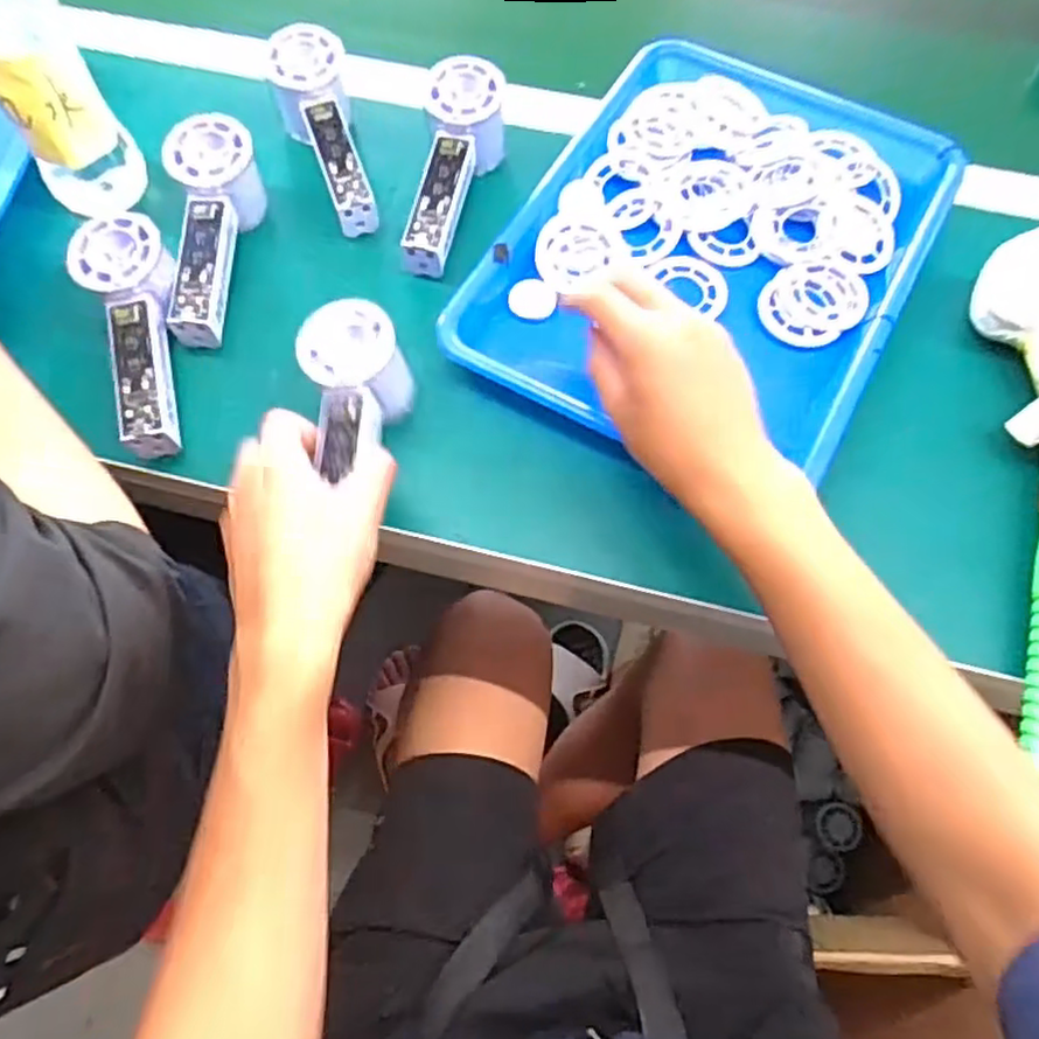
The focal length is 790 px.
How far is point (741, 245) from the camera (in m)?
0.526
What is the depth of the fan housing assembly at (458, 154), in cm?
54.4
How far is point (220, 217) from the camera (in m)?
0.502
